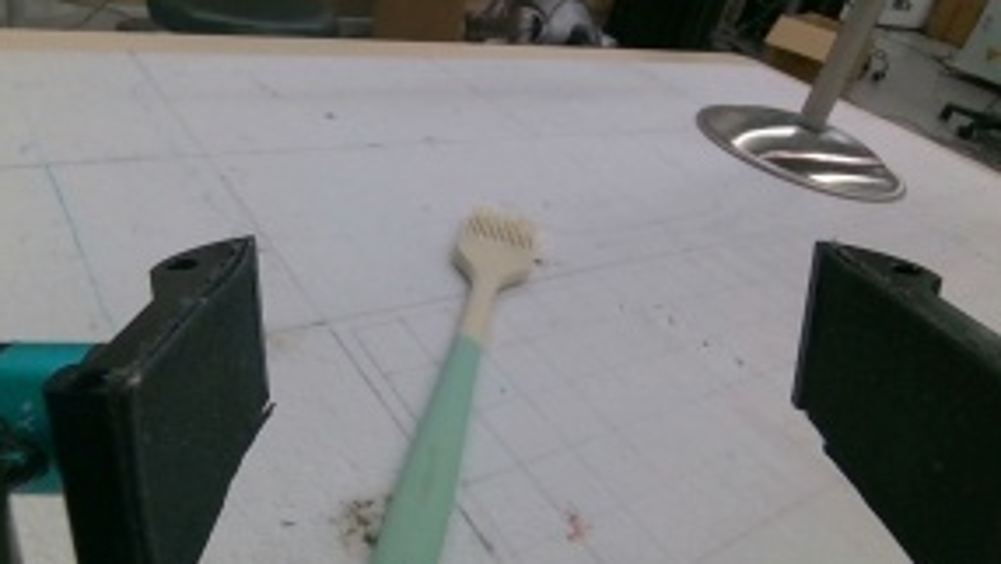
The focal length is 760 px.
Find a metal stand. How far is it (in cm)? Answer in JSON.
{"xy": [785, 141], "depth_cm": 51.2}
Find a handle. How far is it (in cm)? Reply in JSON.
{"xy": [414, 527], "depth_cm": 18.7}
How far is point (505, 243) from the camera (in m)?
0.319
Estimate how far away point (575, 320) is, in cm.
28.9
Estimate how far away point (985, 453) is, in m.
0.069
